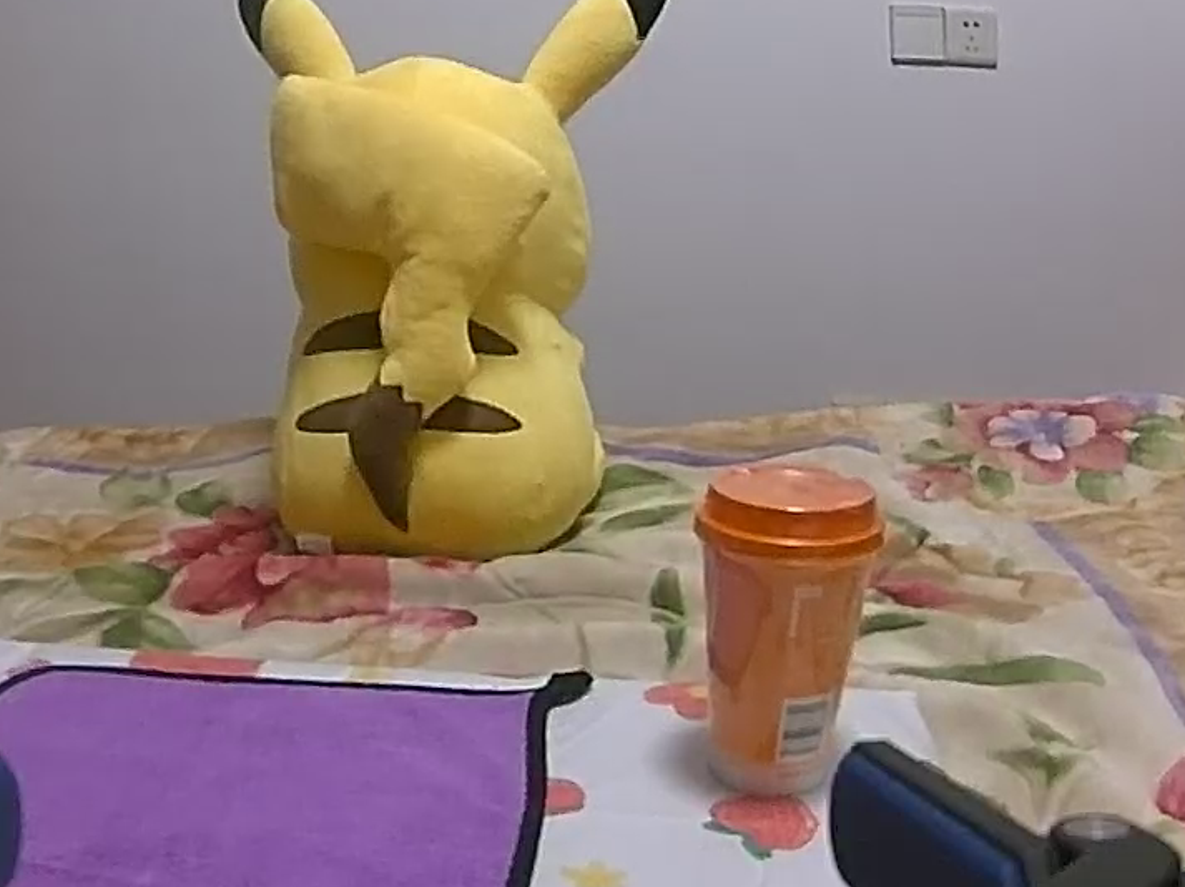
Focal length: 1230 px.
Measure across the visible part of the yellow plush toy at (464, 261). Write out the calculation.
Actual span ~ 35.3 cm
Edges: (456, 64), (476, 557)
Apparent span = sqrt((476 - 456)**2 + (557 - 64)**2) = 493 px
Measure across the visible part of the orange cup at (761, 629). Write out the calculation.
Actual span ~ 6.4 cm
Edges: (707, 629), (856, 629)
Apparent span = 856 - 707 = 149 px
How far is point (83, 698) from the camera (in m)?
0.615
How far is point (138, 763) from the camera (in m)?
0.549
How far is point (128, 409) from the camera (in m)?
1.983
